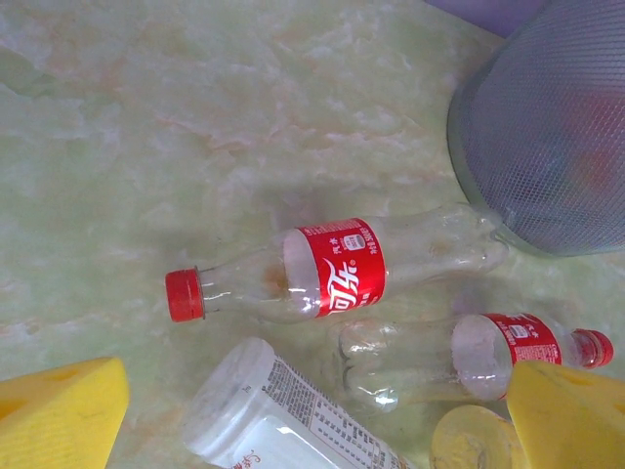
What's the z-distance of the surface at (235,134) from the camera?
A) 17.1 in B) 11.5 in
B
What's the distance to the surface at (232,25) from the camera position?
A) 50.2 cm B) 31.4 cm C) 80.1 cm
B
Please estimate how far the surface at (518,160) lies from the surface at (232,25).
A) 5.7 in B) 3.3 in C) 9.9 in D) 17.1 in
C
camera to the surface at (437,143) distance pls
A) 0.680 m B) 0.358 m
B
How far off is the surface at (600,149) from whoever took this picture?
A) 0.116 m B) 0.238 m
B
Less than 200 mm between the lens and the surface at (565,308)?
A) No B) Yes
A
